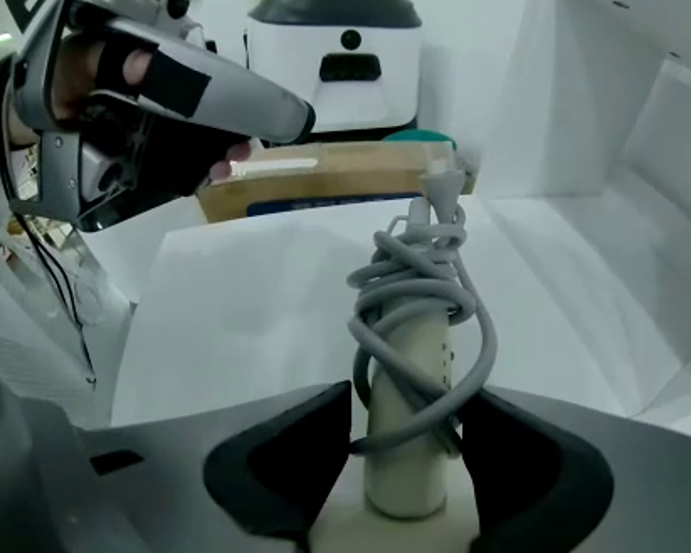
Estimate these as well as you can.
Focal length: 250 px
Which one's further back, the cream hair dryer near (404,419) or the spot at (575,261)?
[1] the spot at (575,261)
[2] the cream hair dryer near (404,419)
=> 1
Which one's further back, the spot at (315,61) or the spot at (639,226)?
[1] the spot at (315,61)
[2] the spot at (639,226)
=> 1
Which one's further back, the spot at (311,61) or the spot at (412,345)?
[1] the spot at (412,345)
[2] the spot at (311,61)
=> 2
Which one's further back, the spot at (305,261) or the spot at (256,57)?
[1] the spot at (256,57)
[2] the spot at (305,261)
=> 1
